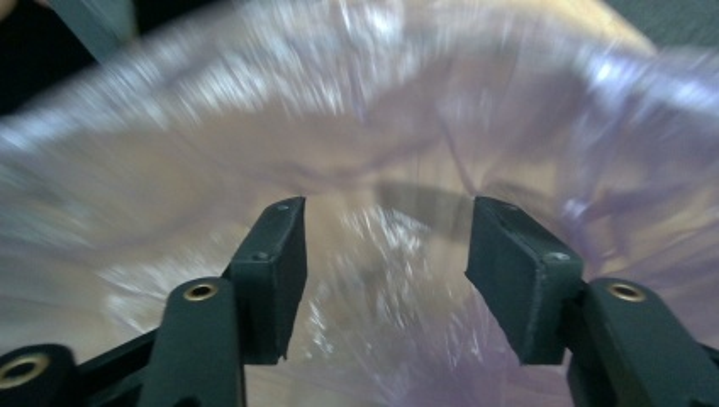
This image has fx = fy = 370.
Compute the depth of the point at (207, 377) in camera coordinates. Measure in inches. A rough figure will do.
Depth: 2 in.
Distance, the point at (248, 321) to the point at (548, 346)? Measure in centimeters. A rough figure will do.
Just about 6 cm.
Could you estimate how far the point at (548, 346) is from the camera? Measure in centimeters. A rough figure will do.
It's about 8 cm away.
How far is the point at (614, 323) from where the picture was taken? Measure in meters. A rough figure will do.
The point at (614, 323) sits about 0.06 m away.
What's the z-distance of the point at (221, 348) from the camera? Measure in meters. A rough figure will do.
I'd estimate 0.06 m.
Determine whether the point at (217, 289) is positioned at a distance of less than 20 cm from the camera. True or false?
True
